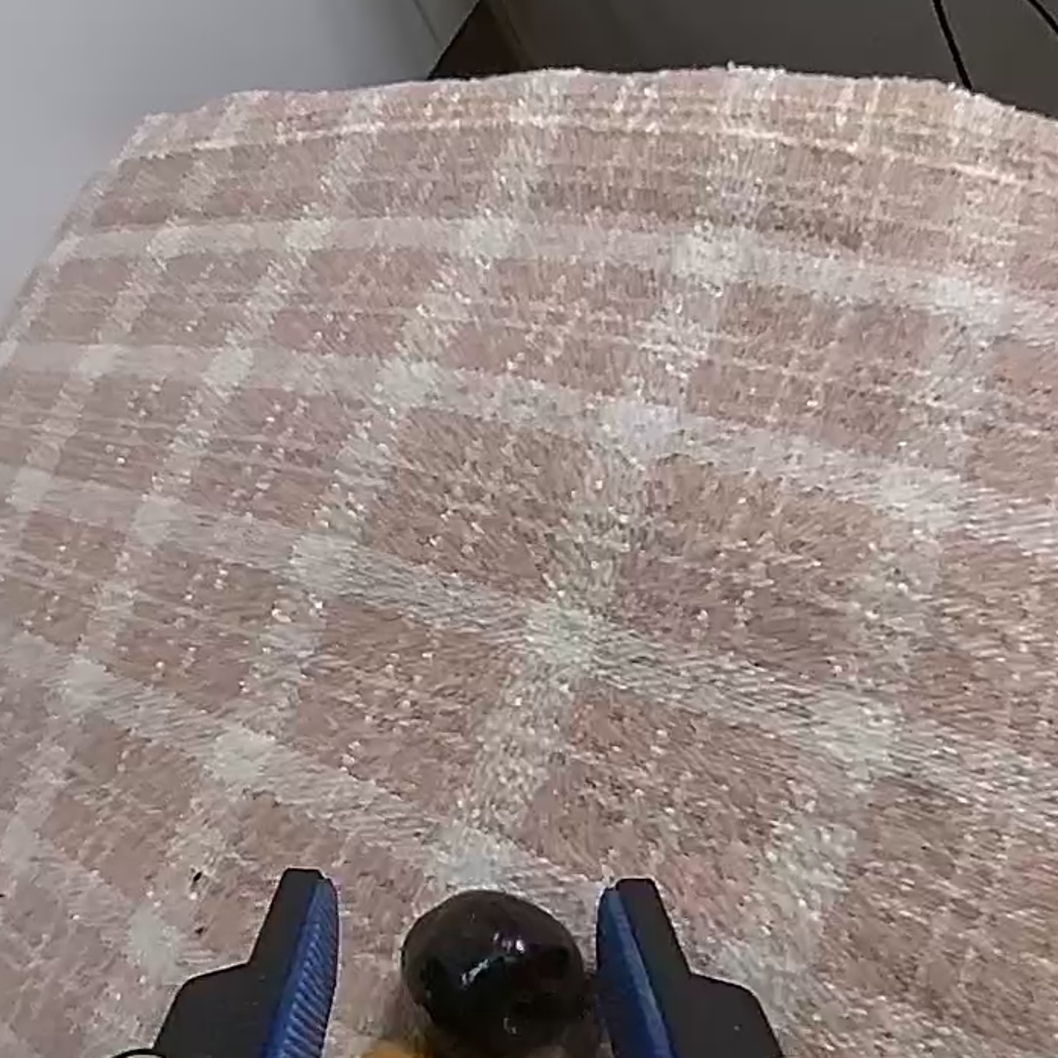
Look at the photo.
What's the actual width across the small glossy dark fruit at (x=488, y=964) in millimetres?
23 mm
